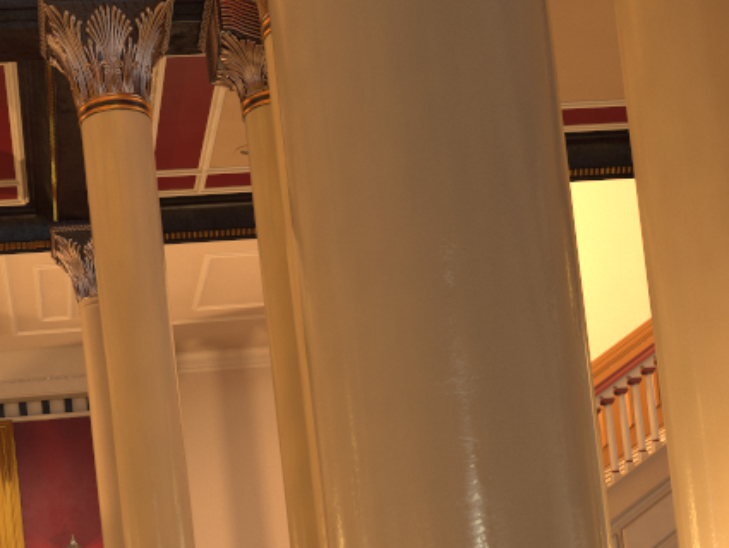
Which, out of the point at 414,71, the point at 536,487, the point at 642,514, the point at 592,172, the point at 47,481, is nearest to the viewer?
the point at 536,487

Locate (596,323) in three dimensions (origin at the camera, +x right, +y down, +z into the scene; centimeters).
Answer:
(257, 56, 1706)

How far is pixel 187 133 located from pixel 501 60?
8.69 metres

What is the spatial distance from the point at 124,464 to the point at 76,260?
3719 millimetres

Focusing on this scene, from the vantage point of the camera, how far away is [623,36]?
121 inches

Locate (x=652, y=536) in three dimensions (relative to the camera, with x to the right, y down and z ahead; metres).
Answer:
(2.44, 2.15, 12.43)

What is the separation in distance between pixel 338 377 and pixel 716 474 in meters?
1.17

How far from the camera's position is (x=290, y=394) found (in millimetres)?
7542

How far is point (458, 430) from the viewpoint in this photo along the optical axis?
171 cm

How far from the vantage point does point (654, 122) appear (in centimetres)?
295

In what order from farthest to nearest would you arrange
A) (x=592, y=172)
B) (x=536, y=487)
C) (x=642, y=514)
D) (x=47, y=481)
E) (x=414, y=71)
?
(x=47, y=481) → (x=642, y=514) → (x=592, y=172) → (x=414, y=71) → (x=536, y=487)

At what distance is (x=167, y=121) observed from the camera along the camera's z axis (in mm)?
10194

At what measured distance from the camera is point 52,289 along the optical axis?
530 inches

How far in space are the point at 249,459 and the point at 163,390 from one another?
8.56 m

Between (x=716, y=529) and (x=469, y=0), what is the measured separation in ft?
4.09

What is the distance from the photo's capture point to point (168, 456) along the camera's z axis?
731cm

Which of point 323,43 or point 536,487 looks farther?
point 323,43

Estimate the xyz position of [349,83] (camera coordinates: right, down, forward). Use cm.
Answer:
(-2, -21, 185)

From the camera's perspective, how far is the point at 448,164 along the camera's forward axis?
180cm

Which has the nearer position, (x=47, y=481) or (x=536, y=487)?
(x=536, y=487)

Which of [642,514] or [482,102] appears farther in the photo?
[642,514]

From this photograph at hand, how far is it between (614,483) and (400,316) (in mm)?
10984

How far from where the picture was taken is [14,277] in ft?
42.8
